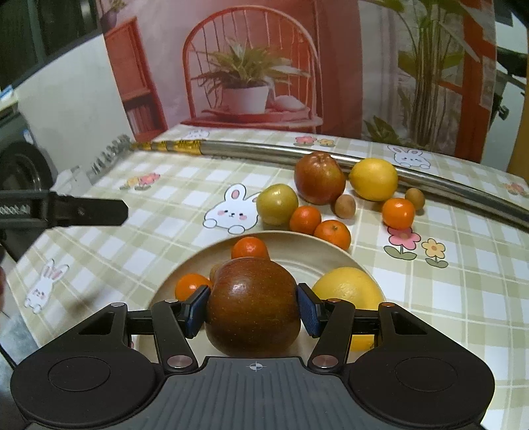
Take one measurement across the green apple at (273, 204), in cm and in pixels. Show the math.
Actual span ≈ 4.6 cm
Endpoints: (255, 204), (298, 206)
Span in pixels = √((298 − 255)² + (206 − 204)²) = 43 px
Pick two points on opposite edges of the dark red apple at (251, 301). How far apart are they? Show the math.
Actual span ≈ 4.2 cm
Endpoints: (208, 303), (296, 299)
Span in pixels = √((296 − 208)² + (303 − 299)²) = 88 px
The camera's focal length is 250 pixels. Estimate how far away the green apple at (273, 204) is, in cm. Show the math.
Depth = focal length × actual span / span in pixels = 250 × 4.6 / 43 = 26.7 cm
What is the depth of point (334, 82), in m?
0.527
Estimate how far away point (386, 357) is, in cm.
5.4
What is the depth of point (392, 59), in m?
0.416
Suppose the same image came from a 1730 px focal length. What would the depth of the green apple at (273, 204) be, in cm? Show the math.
Depth = focal length × actual span / span in pixels = 1730 × 4.6 / 43 = 185.1 cm
